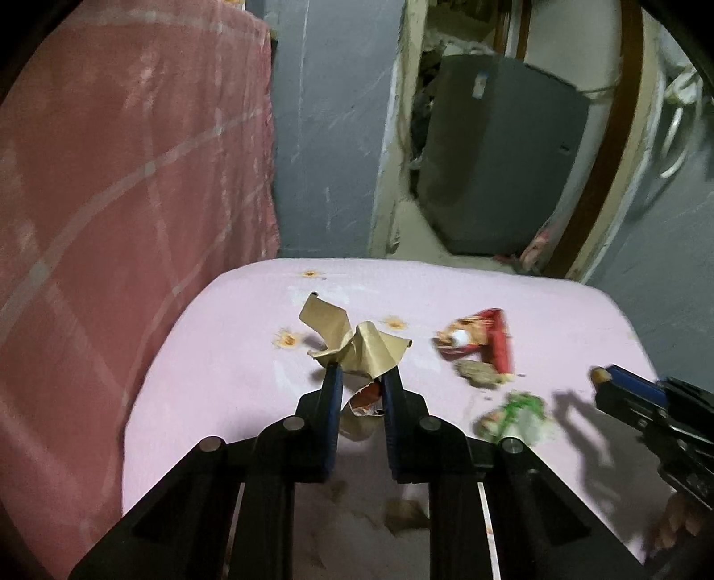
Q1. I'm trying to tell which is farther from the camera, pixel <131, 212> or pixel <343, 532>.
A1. pixel <131, 212>

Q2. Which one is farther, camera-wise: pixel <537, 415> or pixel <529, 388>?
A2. pixel <529, 388>

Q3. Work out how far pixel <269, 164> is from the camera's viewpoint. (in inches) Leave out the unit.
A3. 14.9

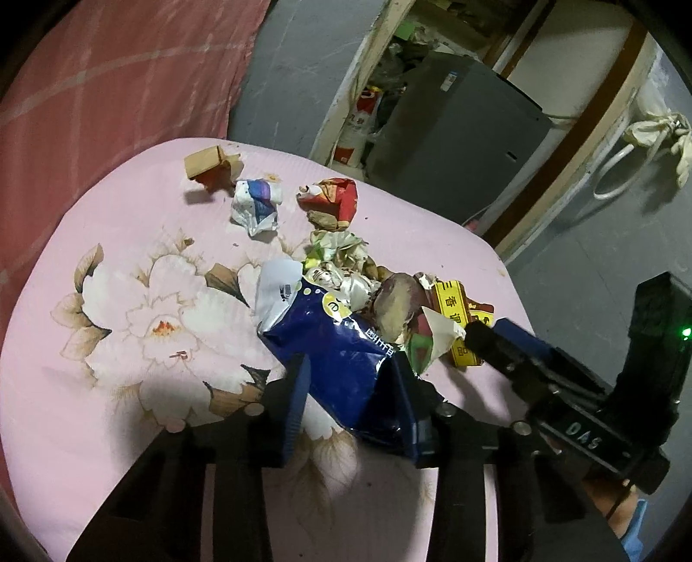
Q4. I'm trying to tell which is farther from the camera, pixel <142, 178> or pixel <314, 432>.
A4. pixel <142, 178>

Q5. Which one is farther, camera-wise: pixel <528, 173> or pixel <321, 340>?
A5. pixel <528, 173>

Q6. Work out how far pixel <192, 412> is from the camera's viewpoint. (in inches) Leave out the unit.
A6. 3.4

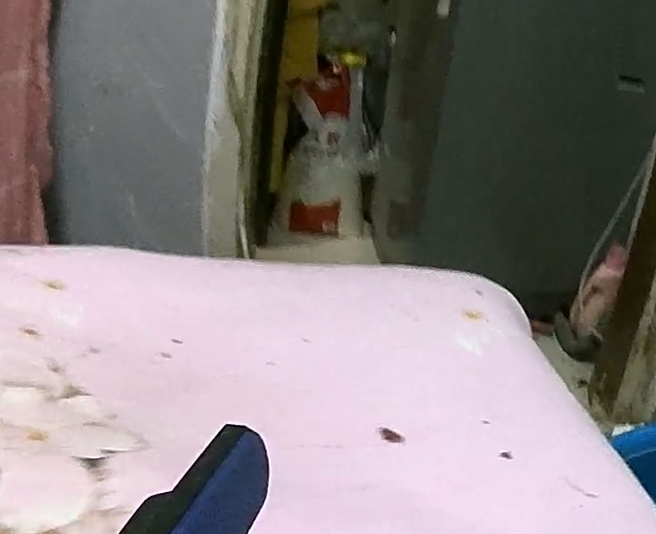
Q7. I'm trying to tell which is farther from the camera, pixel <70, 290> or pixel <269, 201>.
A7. pixel <269, 201>

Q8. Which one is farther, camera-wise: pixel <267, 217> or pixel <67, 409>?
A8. pixel <267, 217>

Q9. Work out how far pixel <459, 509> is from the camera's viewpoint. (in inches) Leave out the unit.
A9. 8.5

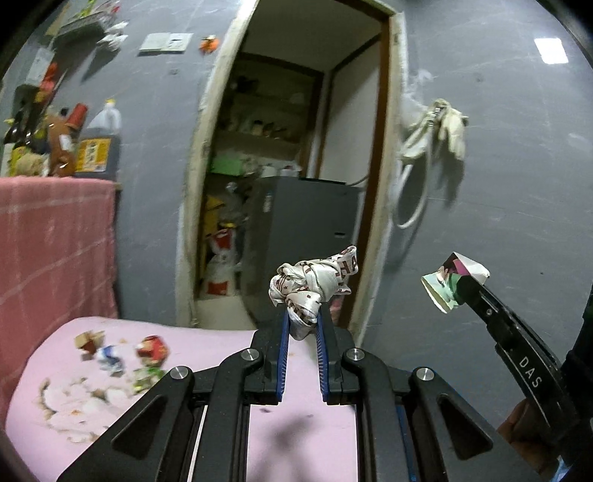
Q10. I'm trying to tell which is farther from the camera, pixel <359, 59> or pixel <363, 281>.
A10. pixel <359, 59>

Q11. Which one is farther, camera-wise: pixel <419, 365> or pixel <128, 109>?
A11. pixel <419, 365>

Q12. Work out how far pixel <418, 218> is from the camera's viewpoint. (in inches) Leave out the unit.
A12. 32.9

